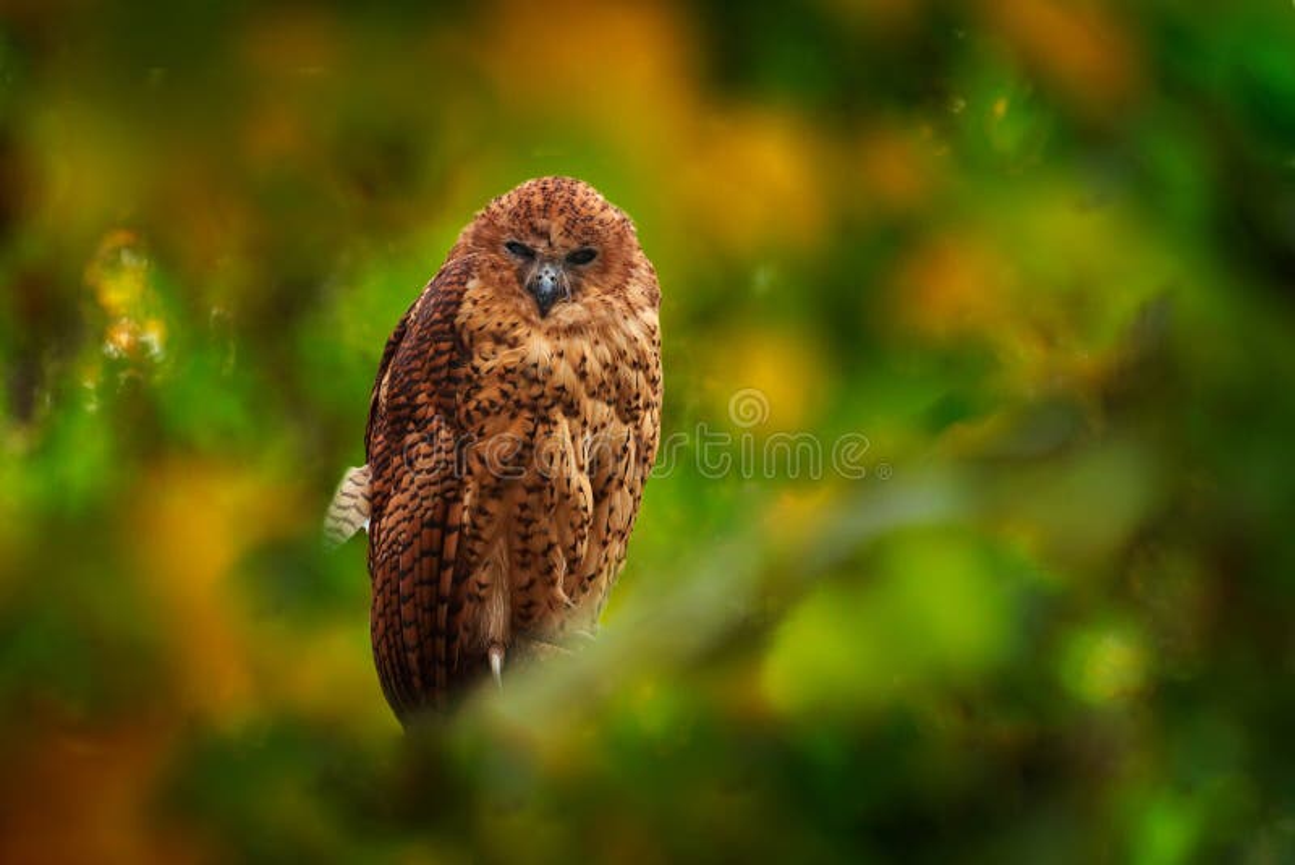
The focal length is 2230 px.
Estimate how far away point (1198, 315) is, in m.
0.969
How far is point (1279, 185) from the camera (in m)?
0.997
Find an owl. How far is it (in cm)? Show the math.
Pixel: (505, 444)
Opposite edges: (428, 707), (578, 182)
Size in the image = √((578 − 428)² + (707 − 182)²) = 546 px
Physical size ≈ 50.0 cm
Distance = focal length × physical size / size in the image = 2230 × 50.0 / 546 = 204.2 cm
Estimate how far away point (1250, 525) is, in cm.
95.7
